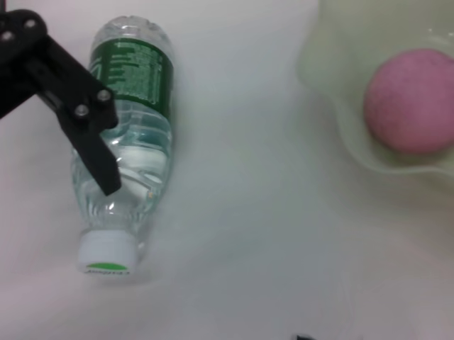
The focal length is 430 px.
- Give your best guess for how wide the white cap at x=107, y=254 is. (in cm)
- 3.1 centimetres
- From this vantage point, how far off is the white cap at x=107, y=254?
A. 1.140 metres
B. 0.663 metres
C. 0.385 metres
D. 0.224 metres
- D
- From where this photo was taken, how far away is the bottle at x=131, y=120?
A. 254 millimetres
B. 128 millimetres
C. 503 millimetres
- A
